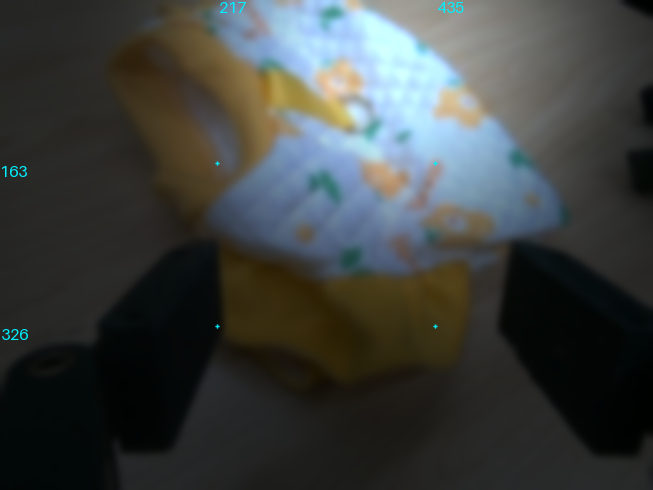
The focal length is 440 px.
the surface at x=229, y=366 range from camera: 15.5 cm.
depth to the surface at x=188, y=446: 13.9 cm.
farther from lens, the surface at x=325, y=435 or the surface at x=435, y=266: The surface at x=435, y=266.
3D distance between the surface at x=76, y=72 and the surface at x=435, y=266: 22.3 cm.
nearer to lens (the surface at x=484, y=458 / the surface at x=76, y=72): The surface at x=484, y=458.
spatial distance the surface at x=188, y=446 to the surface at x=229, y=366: 2.8 cm.
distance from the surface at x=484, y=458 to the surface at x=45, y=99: 26.2 cm.
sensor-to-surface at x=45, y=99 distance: 22.9 cm.
